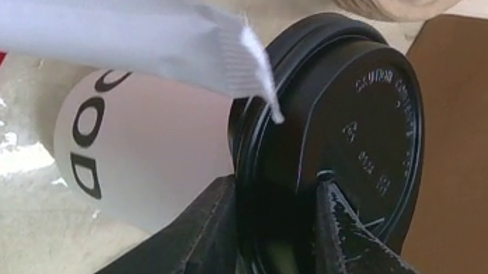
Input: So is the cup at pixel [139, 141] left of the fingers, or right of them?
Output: Left
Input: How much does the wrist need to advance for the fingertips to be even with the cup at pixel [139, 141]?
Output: Around 26 mm
